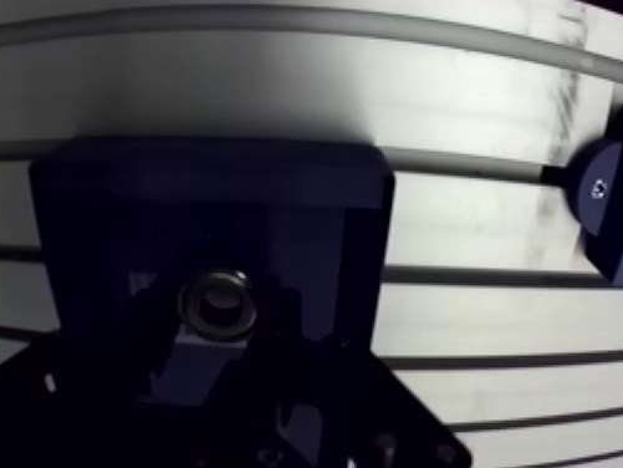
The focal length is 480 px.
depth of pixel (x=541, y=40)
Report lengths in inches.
6 inches
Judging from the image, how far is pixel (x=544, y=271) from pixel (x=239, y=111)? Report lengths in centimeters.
16 centimeters
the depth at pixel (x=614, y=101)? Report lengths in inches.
7 inches
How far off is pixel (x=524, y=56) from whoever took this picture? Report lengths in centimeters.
16 centimeters
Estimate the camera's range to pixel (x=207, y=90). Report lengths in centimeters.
17 centimeters
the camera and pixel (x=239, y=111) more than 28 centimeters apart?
no
